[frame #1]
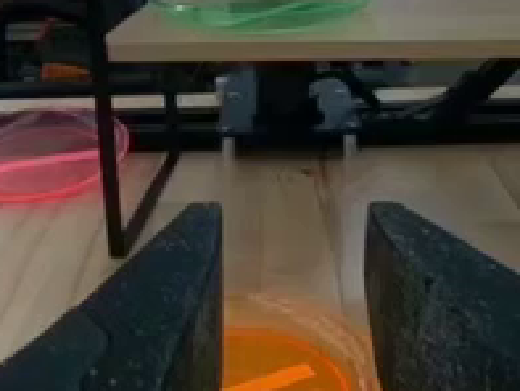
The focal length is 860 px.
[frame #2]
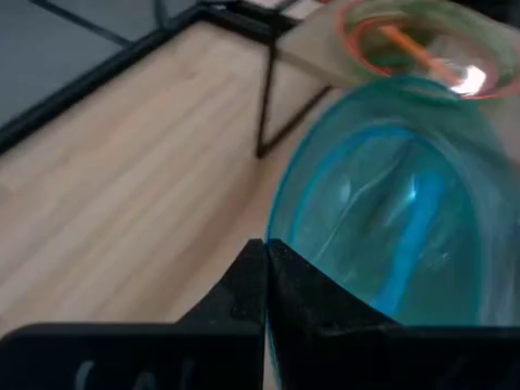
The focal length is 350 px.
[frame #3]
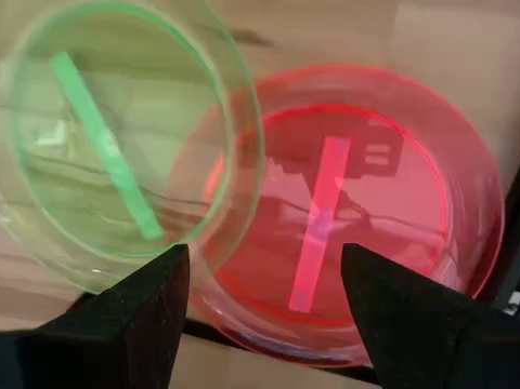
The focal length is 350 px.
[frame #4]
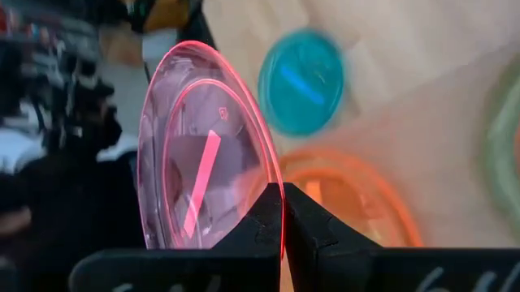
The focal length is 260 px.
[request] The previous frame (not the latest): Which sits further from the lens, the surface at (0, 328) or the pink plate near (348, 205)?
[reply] The surface at (0, 328).
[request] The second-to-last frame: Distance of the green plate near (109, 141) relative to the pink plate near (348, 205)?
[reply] 12.8 cm.
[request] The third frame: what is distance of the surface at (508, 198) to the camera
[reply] 17.2 cm.
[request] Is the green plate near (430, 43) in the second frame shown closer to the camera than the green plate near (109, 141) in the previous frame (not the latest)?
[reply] No.
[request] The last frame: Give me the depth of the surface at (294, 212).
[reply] 8.0 cm.
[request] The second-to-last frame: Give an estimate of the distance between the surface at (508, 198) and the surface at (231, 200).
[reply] 13.2 cm.
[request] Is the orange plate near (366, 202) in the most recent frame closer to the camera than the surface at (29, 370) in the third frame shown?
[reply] No.
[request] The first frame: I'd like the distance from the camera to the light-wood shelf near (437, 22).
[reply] 54.7 cm.
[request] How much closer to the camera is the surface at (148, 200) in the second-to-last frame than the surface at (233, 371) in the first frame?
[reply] 26.8 cm.
